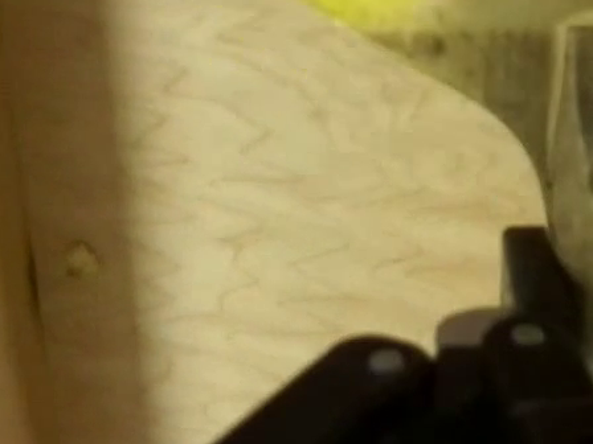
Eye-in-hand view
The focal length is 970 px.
Prompt: how far between point (410, 297) and point (133, 316)
In centimeters, please. Tell me briefly.
Response: Going straight from point (410, 297) to point (133, 316) covers 11.7 cm.

Prompt: What's the distance from my viewpoint to point (444, 283)? In centimeters, please. Tell me briefly.
Response: Point (444, 283) appears at a camera distance of 41.1 cm.

Prompt: Between point (195, 266) and point (452, 13), what's the distance? In centimeters, please. Tell me briefly.
Response: The straight-line distance between point (195, 266) and point (452, 13) is 29.1 cm.

Prompt: Camera distance of point (37, 12)? In centimeters, please. Tell me briefly.
Response: In camera coordinates, point (37, 12) has a depth of 38.3 cm.

Prompt: At what distance from the camera does point (324, 247) appear? In centimeters, please. Tell me briefly.
Response: The distance from the camera to point (324, 247) is 40.9 cm.

Prompt: Along the viewing direction, how far away is point (410, 297)? In centimeters, please. Answer in a sentence.
Response: The distance from the camera to point (410, 297) comes out to 41.5 cm.

Prompt: From point (324, 247), how far is point (444, 283)? In centimeters, please. Tell me briefly.
Response: From point (324, 247) to point (444, 283) it is 5.3 cm.

